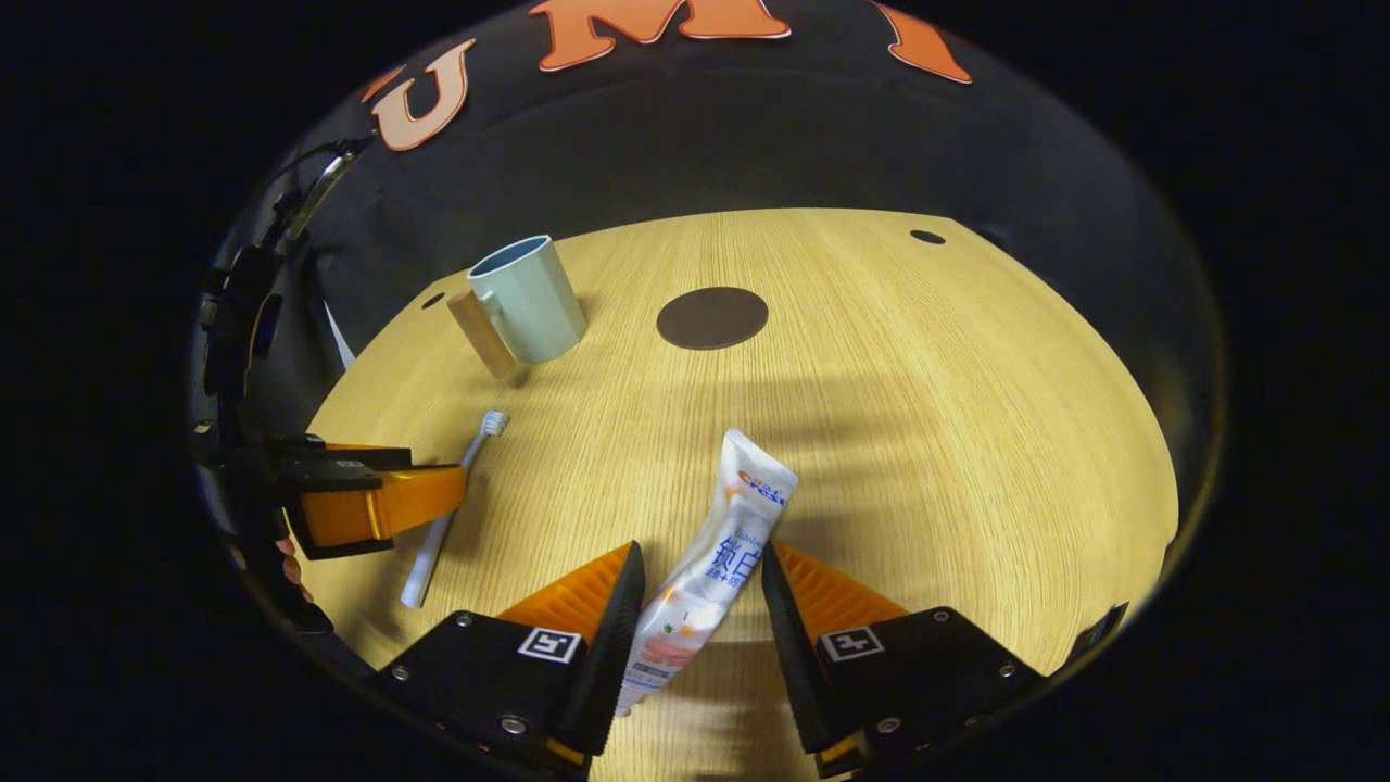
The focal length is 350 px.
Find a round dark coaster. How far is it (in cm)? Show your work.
Location: (711, 318)
Opposite edges: (657, 318), (767, 318)
Span in the image = 767 - 657 = 110 px
Actual span ~ 9.0 cm
Distance from the camera = focal length * actual span / span in the image = 350 * 9.0 / 110 = 28.6 cm
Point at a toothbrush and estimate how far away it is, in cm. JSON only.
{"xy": [494, 421], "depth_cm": 21.7}
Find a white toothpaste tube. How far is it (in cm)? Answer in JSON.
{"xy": [755, 487], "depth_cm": 15.2}
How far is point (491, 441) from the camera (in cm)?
21.5
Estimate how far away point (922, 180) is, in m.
0.353
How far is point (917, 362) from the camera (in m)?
0.208
